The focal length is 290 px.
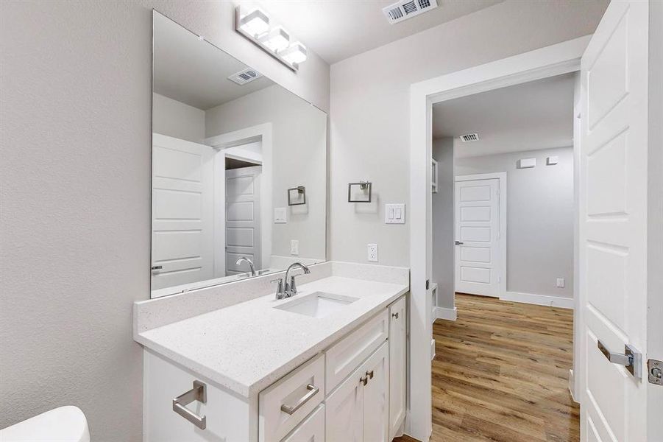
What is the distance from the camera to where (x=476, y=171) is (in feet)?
16.8

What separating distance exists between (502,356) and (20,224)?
3440 mm

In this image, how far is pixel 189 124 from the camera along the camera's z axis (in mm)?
1282

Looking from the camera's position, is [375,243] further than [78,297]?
Yes

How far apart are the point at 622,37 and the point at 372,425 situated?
5.74ft

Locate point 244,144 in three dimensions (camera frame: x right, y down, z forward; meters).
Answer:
(-0.47, -0.41, 1.56)

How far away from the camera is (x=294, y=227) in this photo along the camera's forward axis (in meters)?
1.87

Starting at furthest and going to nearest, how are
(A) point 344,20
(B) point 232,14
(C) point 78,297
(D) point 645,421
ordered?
(A) point 344,20 > (B) point 232,14 > (C) point 78,297 > (D) point 645,421

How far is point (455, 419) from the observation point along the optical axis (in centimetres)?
189

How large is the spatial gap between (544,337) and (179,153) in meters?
3.97

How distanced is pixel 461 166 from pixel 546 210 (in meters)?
1.50

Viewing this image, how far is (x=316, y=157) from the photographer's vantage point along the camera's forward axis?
2033 millimetres

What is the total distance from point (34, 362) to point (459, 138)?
4.43 m

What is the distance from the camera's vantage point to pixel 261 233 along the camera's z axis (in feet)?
5.48

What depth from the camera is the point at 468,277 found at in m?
5.14

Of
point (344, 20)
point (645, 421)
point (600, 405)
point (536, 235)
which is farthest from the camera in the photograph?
point (536, 235)

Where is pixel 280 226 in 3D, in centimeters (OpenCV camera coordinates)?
(-31, 3, 180)

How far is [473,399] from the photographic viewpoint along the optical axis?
2100 millimetres

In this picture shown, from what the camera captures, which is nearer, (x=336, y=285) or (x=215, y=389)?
(x=215, y=389)

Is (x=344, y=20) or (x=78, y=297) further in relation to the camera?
(x=344, y=20)

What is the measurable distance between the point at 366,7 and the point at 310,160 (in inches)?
36.2

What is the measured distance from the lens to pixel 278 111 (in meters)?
1.75

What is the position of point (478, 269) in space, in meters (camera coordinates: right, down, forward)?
(2.55, 0.85, 5.03)
